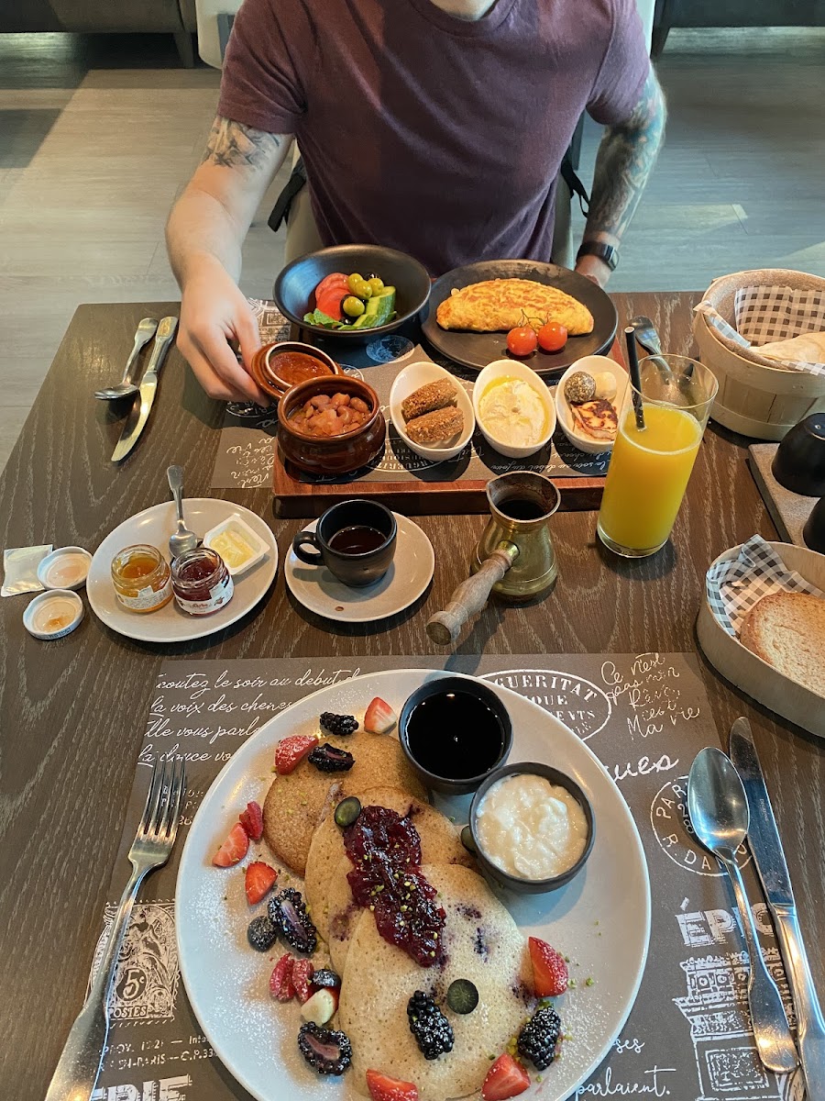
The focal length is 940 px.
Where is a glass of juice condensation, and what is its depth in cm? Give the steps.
Position in the image: (654, 452)
Edges: (625, 556), (684, 356)
Span in pixels = √((684 − 625)² + (556 − 356)²) = 209 px
Real span ≈ 15.8 cm
Distance from the camera = focal length × real span / span in pixels = 940 × 15.8 / 209 = 71.1 cm
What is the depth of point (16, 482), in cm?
80.9
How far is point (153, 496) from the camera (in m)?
0.797
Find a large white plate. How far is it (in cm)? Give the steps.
Position in the image: (159, 536)
Edges: (88, 595), (275, 543)
Span in pixels = √((275 − 88)² + (595 − 543)²) = 194 px
Real span ≈ 15.0 cm
Distance from the camera = focal length × real span / span in pixels = 940 × 15.0 / 194 = 72.7 cm
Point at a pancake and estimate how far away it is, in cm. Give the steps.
Position in the image: (335, 851)
Edges: (303, 888), (440, 814)
Span in pixels = √((440 − 303)² + (888 − 814)²) = 156 px
Real span ≈ 9.6 cm
Distance from the camera = focal length × real span / span in pixels = 940 × 9.6 / 156 = 57.8 cm
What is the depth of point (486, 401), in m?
0.837
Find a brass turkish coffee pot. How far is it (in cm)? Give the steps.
Position in the image: (506, 551)
Edges: (446, 644), (548, 479)
Span in pixels = √((548 − 446)² + (644 − 479)²) = 194 px
Real span ≈ 14.3 cm
Distance from the camera = focal length × real span / span in pixels = 940 × 14.3 / 194 = 69.3 cm
